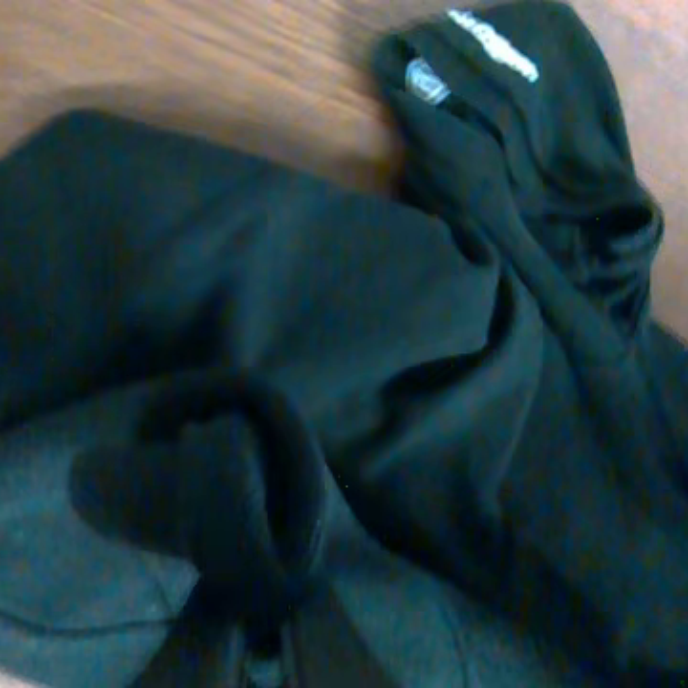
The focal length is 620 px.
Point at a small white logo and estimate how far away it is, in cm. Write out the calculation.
Position in the image: (427, 86)
Edge pixels: (407, 66), (441, 100)
Size in the image = √((441 − 407)² + (100 − 66)²) = 48 px
Real size ≈ 1.8 cm
Distance = focal length × real size ÷ size in the image = 620 × 1.8 ÷ 48 = 23.2 cm
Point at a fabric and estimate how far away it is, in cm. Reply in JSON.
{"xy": [346, 469], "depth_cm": 21.7}
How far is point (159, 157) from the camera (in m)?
0.185
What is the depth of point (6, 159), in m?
0.184
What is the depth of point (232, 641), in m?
0.068
